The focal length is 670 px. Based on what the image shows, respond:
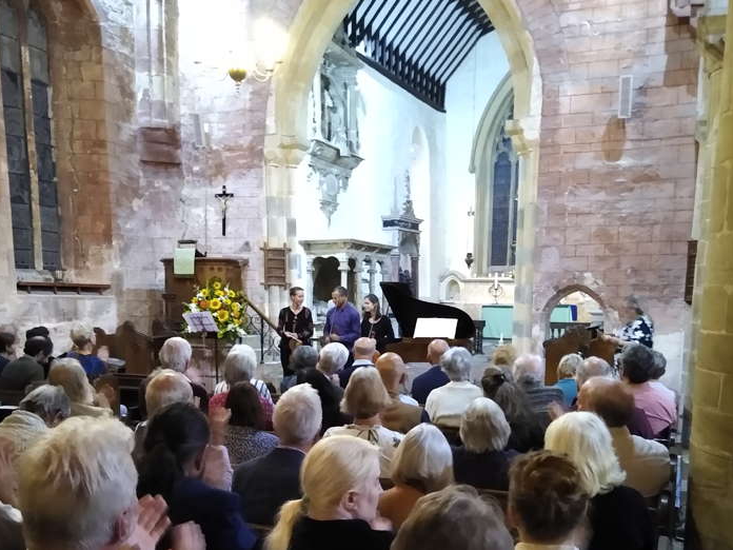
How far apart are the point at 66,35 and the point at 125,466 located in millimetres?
10044

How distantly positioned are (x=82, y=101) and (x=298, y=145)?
339cm

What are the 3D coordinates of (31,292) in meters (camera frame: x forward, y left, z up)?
(8.53, 4.40, -0.23)

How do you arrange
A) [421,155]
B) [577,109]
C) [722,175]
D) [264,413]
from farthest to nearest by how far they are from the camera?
[421,155]
[577,109]
[264,413]
[722,175]

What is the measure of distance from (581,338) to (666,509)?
449 centimetres

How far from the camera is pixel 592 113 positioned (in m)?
9.19

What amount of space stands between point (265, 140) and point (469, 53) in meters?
13.3

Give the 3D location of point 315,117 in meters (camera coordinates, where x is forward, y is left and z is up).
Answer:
(14.92, 1.15, 3.52)

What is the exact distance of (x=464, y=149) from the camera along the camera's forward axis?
2189cm

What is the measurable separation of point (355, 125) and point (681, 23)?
872 cm

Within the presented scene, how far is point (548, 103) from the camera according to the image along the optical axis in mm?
9409

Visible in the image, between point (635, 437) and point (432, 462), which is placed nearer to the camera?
point (432, 462)

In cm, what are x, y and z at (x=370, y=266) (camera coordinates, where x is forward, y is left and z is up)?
(1432, -7, 19)

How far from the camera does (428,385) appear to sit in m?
4.58

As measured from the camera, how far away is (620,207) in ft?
29.9

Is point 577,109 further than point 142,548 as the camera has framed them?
Yes

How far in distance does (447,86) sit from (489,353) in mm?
11798

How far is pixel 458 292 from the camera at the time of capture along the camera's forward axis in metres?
18.3

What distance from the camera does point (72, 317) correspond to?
9039 mm

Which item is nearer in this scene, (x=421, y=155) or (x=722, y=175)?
(x=722, y=175)

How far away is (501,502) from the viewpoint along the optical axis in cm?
236

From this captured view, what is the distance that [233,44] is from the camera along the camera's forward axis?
1094 cm

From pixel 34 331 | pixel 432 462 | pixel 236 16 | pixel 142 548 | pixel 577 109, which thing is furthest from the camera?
pixel 236 16
